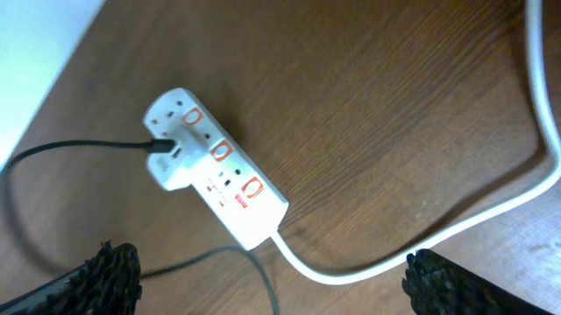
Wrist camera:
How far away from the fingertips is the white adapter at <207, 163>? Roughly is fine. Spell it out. Twenty-four centimetres
